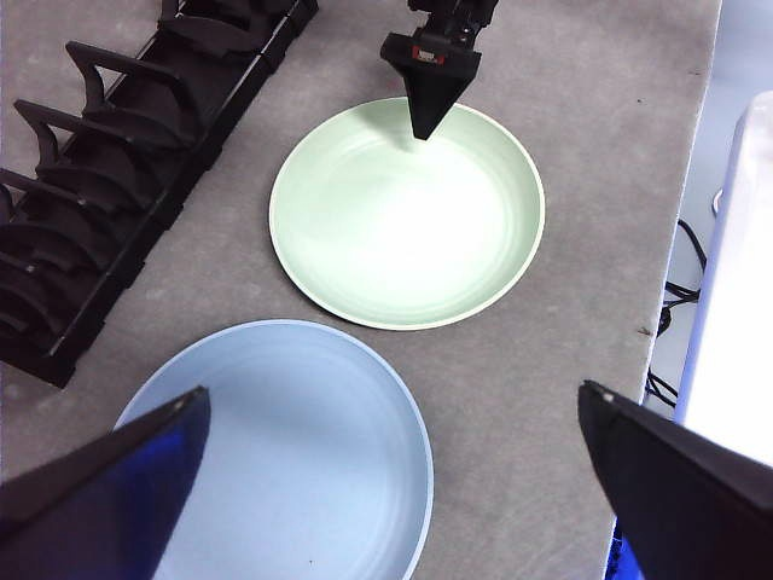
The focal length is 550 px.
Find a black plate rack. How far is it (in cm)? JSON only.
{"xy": [108, 183], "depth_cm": 42.0}
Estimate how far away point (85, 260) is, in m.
0.394
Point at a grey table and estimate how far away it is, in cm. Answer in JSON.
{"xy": [603, 183], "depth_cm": 42.3}
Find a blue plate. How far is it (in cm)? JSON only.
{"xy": [289, 458], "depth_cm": 34.4}
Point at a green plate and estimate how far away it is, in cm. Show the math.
Position in the image: (404, 224)
Endpoints: (270, 195), (542, 234)
Apparent size = √((542 − 270)² + (234 − 195)²) = 275 px
Physical size ≈ 20.2 cm
Distance from the camera = focal length × physical size / apparent size = 550 × 20.2 / 275 = 40.4 cm
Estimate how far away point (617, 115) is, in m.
0.450
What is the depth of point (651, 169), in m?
0.425
